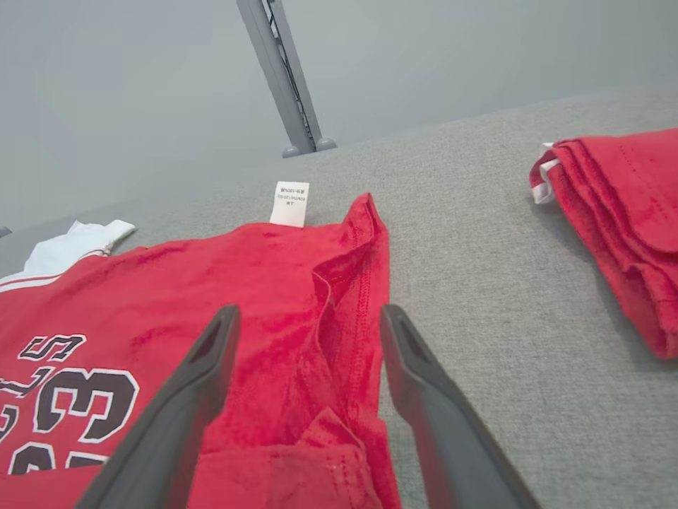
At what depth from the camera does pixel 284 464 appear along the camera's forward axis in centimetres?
12.5

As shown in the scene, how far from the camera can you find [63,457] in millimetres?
166

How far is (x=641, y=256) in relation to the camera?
0.502 feet

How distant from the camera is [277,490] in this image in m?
0.121

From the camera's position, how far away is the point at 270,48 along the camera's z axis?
1.965 feet

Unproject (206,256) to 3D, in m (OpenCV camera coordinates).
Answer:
(-0.099, 0.001, 0.251)

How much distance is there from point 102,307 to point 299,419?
19.4 centimetres

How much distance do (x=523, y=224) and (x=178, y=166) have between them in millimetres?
739

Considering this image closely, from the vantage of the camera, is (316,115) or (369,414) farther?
(316,115)

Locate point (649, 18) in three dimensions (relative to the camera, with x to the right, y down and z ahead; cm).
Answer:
(43.1, -32.8, 52.3)

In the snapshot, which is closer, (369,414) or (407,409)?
(407,409)

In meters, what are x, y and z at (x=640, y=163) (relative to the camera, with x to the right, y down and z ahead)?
(0.138, -0.042, 0.173)

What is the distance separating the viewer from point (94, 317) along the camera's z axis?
239 mm

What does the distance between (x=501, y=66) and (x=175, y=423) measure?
0.678 m

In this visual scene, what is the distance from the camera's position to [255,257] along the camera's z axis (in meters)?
0.238

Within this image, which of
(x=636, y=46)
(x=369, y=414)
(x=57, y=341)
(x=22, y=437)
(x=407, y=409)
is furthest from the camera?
(x=636, y=46)

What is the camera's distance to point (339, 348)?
0.172 metres

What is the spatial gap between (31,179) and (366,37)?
0.874 metres

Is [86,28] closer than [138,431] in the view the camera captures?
No

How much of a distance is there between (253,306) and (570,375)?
160 millimetres

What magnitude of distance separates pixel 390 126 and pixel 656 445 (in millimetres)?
620

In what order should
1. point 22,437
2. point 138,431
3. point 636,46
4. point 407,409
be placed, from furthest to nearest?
point 636,46 → point 22,437 → point 407,409 → point 138,431

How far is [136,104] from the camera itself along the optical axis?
0.669 m
